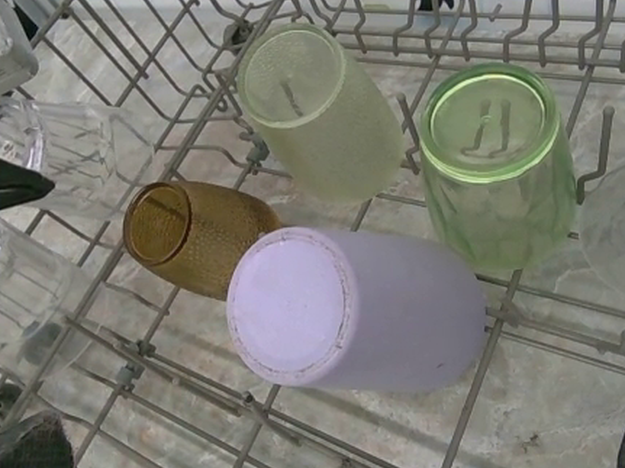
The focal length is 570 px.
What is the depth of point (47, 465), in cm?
8.9
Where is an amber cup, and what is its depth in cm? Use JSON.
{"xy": [196, 234], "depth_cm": 31.9}
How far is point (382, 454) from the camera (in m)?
0.328
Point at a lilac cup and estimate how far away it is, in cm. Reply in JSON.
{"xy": [357, 306], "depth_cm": 21.3}
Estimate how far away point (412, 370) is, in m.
0.254
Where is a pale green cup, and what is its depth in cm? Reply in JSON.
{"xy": [313, 112], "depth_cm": 29.2}
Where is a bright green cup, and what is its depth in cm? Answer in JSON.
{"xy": [499, 160], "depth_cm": 25.5}
